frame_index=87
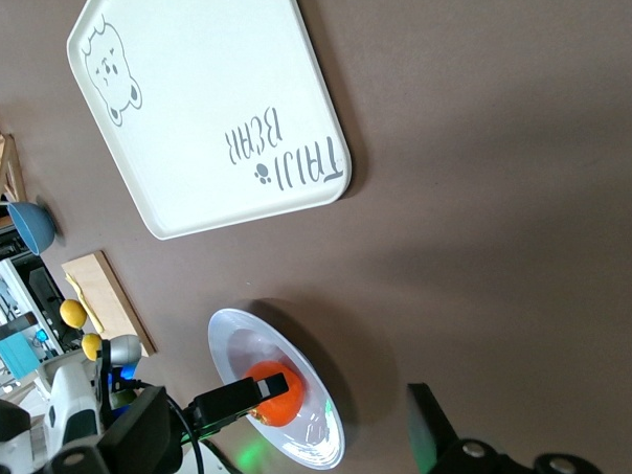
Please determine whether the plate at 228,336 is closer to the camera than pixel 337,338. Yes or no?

No

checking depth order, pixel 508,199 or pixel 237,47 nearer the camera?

Pixel 508,199

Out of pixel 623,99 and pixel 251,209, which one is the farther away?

Pixel 251,209

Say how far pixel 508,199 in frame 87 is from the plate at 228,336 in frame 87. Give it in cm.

37.0 cm

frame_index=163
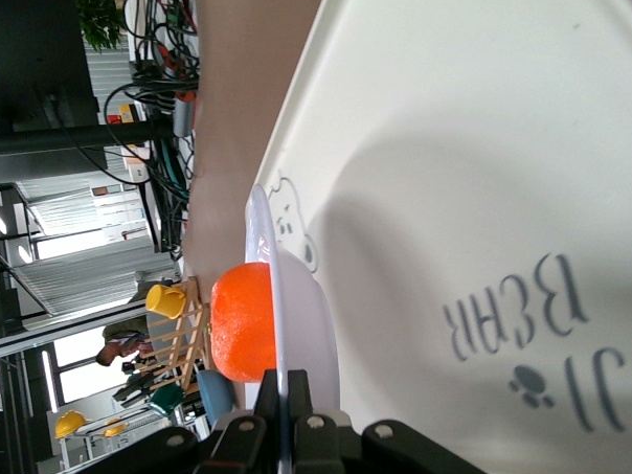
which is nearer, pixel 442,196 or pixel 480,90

Pixel 480,90

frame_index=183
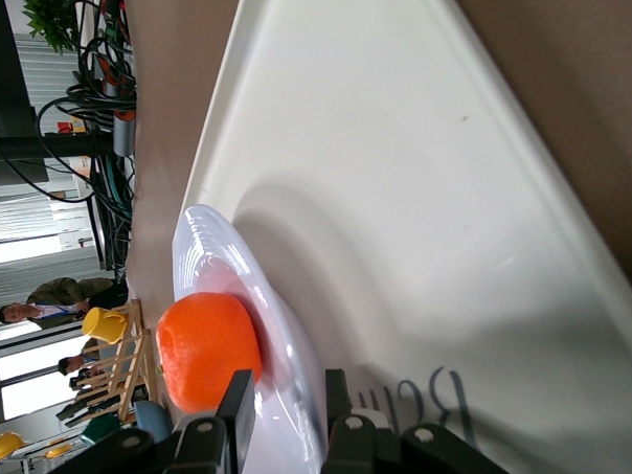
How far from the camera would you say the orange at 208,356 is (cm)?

20.7 cm

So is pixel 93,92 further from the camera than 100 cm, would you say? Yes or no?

No

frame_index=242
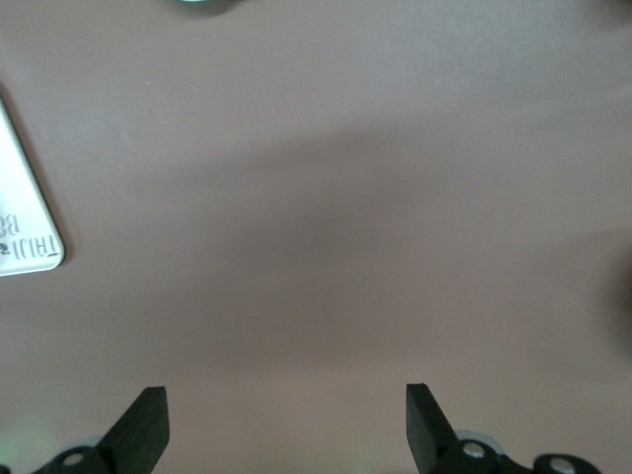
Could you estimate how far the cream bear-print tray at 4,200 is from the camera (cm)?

55.7 cm

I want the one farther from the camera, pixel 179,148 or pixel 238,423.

Pixel 238,423

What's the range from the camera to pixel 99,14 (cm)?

45.0 cm

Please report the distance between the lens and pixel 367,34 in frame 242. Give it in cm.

40.9 cm

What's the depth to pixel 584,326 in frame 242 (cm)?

47.5 cm

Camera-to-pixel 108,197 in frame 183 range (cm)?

80.9 cm

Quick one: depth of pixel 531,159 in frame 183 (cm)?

9.5 cm

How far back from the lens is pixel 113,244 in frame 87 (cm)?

72.9 cm

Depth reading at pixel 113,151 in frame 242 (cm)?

50.5 cm

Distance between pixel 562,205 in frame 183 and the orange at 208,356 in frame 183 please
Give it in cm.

17.4 cm

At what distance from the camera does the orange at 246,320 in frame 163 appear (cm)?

19.6 cm

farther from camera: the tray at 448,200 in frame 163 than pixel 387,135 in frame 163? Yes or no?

No

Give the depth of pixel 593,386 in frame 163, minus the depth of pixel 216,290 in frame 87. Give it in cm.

-38.1 cm

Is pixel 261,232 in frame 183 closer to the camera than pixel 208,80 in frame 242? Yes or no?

Yes

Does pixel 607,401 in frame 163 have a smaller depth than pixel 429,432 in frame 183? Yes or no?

No

